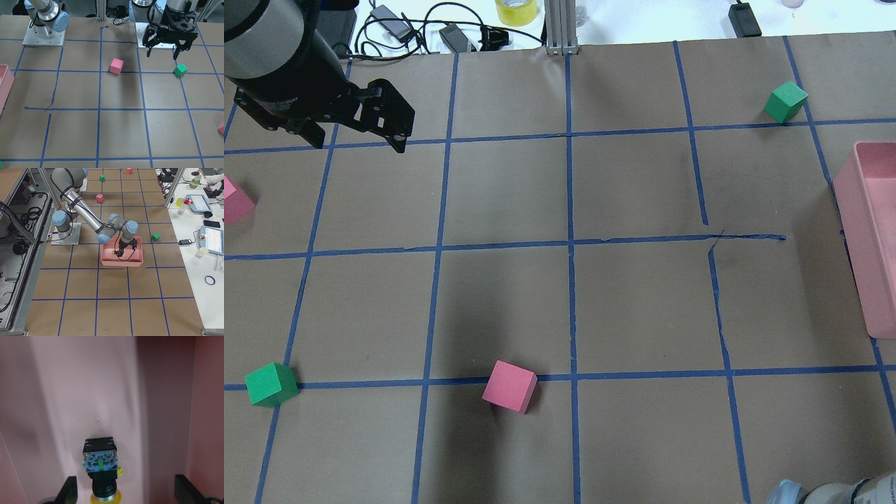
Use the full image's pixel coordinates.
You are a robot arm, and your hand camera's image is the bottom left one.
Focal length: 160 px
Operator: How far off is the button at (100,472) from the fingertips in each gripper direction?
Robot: Left 1.0 inches / up 0.1 inches / forward 0.4 inches.
